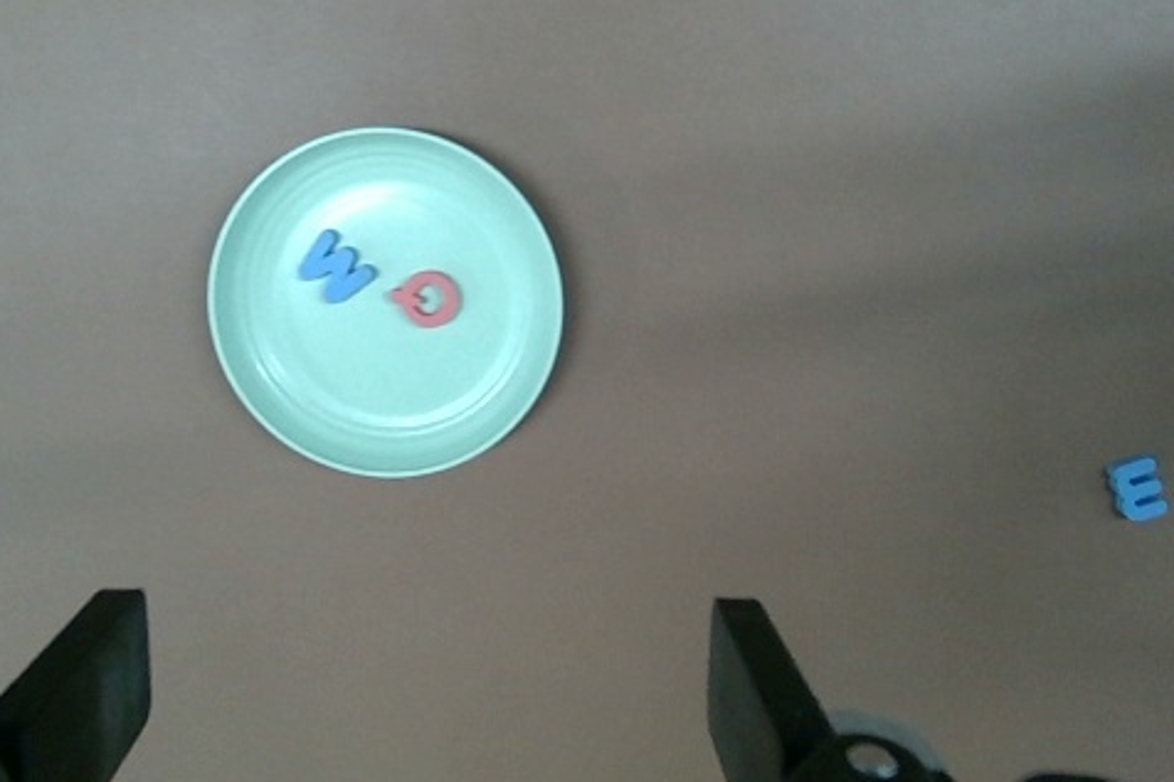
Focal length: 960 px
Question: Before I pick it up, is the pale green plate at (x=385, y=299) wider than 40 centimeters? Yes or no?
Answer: no

